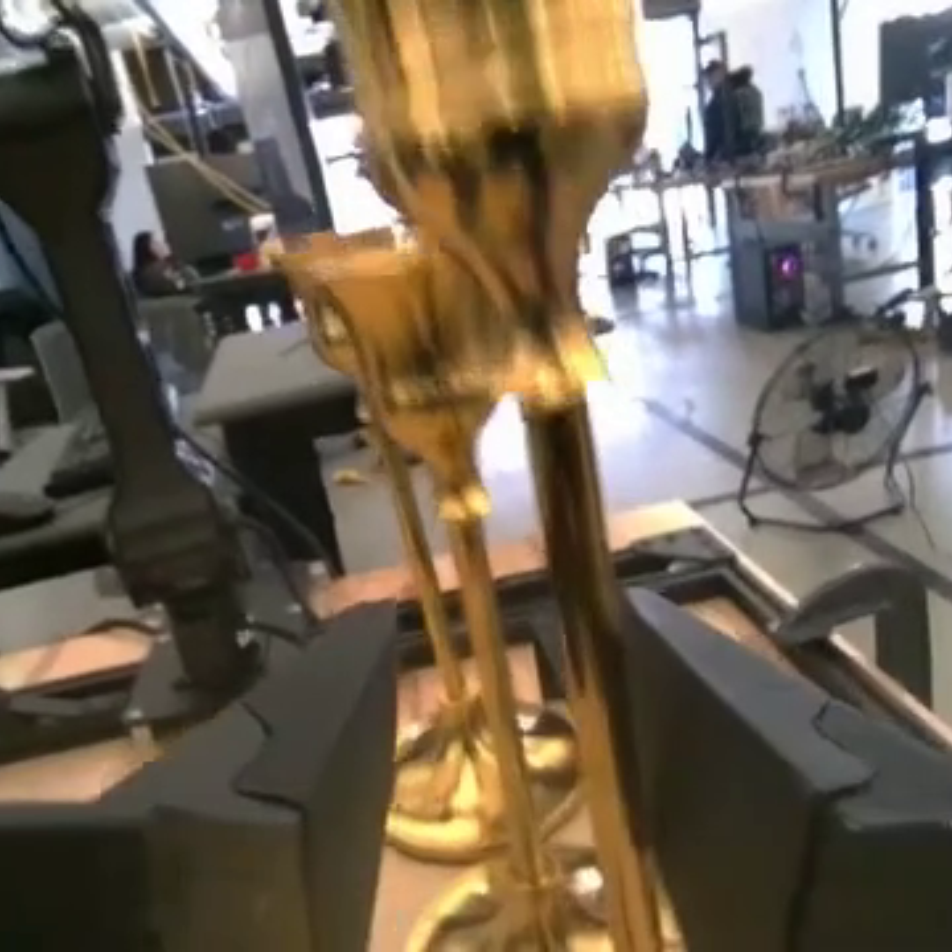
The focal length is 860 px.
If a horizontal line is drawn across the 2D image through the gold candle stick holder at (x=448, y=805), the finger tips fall above it.
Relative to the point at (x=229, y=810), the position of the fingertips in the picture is higher.
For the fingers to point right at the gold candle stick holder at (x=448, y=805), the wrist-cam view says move down.
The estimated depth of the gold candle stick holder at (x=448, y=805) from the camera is 23.3 cm.
